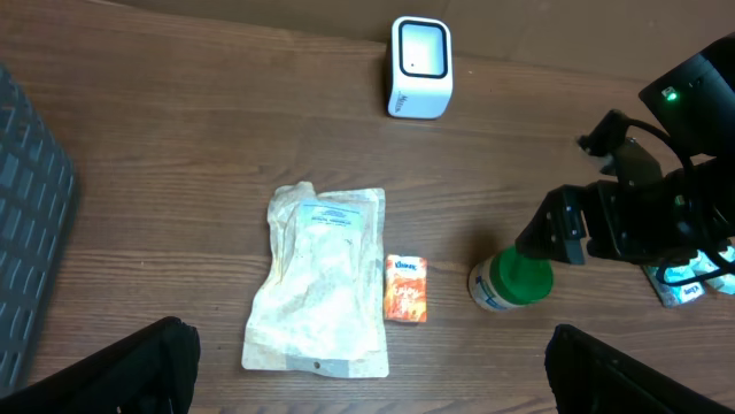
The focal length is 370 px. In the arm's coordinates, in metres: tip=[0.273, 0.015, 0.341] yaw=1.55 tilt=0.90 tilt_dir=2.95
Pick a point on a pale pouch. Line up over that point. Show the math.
Pale pouch: at (315, 331)
Spot straight below the gripper: (304, 368)
Offset right in the image ≈ 0.009 m
Offset up in the image ≈ 0.037 m
Image right, in the arm's axes = (cos(yaw), sin(yaw)) = (cos(1.55), sin(1.55)) = (0.021, 1.000)
Image up, in the arm's axes = (-sin(yaw), cos(yaw)) = (-1.000, 0.021)
Move = offset right × image right + offset up × image up = 0.009 × (0.021, 1.000) + 0.037 × (-1.000, 0.021) = (-0.037, 0.010) m
Goal = tip + move = (0.273, 0.015) + (-0.037, 0.010) = (0.236, 0.025) m
Length of the move = √((-0.037)² + 0.010²) = 0.038 m
Lined up before moving (within 0.02 m)? 0.038 ≥ 0.02, so no
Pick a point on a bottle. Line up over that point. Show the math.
Bottle: at (511, 280)
Spot straight below the gripper: (304, 368)
Offset right in the image ≈ 0.215 m
Offset up in the image ≈ 0.089 m
Image right, in the arm's axes = (cos(yaw), sin(yaw)) = (cos(1.55), sin(1.55)) = (0.021, 1.000)
Image up, in the arm's axes = (-sin(yaw), cos(yaw)) = (-1.000, 0.021)
Move = offset right × image right + offset up × image up = 0.215 × (0.021, 1.000) + 0.089 × (-1.000, 0.021) = (-0.084, 0.217) m
Goal = tip + move = (0.273, 0.015) + (-0.084, 0.217) = (0.189, 0.232) m
Length of the move = √((-0.084)² + 0.217²) = 0.233 m
Lined up before moving (within 0.02 m)? 0.233 ≥ 0.02, so no
